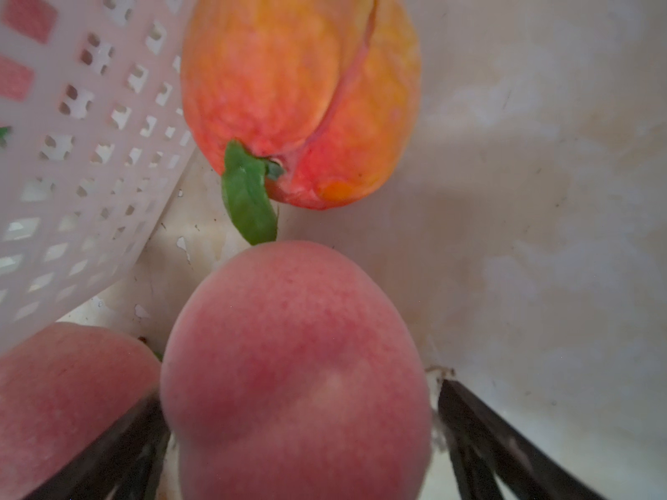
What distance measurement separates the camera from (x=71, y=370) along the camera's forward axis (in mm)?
86

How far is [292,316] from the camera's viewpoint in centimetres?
6.6

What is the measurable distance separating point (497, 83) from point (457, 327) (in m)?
0.092

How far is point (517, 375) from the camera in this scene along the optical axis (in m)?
0.124

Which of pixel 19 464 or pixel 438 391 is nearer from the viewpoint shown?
pixel 19 464

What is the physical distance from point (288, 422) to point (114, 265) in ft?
0.363

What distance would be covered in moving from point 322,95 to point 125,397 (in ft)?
0.372

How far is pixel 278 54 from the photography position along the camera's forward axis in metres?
0.060

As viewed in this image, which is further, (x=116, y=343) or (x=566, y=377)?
(x=566, y=377)

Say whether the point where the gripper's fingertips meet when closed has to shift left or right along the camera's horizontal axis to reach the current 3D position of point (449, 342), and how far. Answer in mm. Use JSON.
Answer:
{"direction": "right", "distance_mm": 58}

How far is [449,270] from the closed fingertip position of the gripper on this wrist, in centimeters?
7.5

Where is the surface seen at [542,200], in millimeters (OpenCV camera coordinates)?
(80, -18, 118)

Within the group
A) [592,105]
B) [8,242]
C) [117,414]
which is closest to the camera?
[8,242]

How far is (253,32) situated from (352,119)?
0.093 feet

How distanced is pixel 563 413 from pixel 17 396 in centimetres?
19.2

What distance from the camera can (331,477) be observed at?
62mm

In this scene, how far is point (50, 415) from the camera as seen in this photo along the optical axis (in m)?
0.078

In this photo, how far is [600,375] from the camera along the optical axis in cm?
12.0

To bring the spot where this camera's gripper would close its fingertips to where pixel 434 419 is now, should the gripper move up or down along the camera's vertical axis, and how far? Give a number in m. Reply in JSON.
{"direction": "down", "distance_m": 0.020}

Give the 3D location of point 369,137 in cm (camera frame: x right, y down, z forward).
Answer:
(0.9, -2.7, 7.3)

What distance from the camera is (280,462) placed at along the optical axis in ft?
0.202

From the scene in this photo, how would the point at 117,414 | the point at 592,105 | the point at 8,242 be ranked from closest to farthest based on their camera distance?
1. the point at 8,242
2. the point at 117,414
3. the point at 592,105

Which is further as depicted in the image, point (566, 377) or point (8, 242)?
point (566, 377)

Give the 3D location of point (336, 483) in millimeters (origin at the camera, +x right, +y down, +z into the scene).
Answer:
(0, 47, 62)

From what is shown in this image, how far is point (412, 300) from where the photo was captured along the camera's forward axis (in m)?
0.126

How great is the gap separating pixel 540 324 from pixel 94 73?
0.549 feet

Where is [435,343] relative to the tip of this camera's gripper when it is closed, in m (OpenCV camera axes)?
(0.052, -0.011, 0.031)
